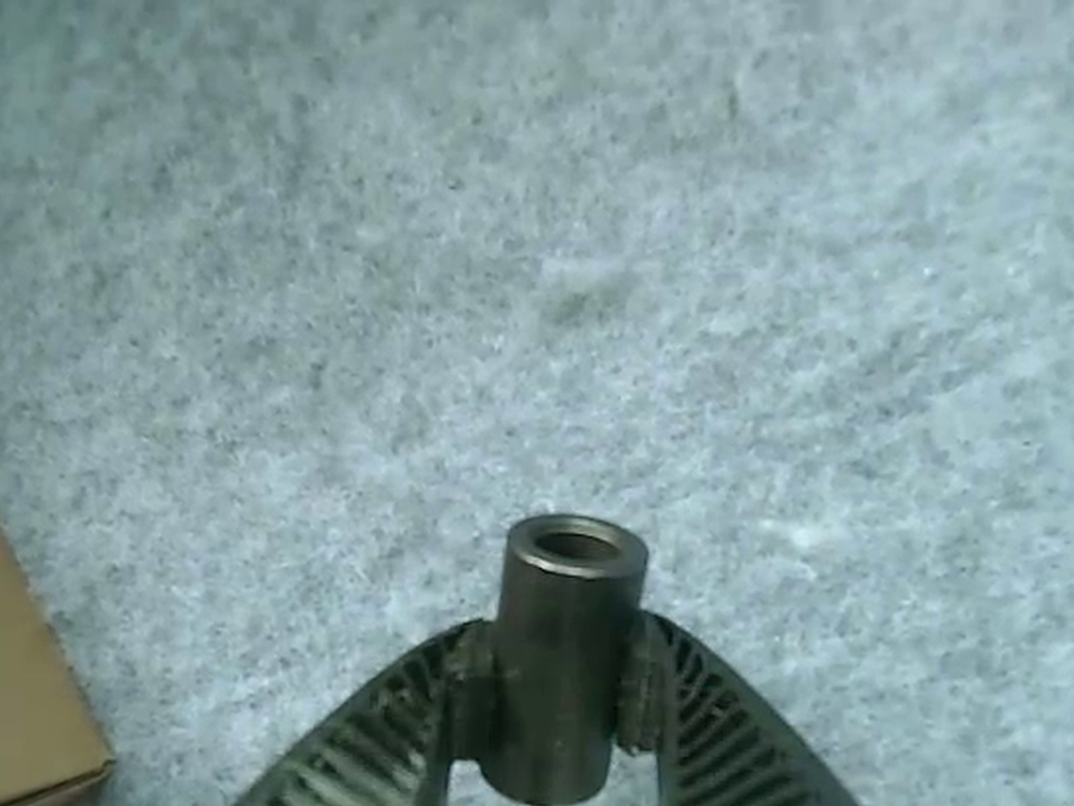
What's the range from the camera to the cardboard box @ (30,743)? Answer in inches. 6.2
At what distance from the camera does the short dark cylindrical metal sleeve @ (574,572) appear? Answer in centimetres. 10.7
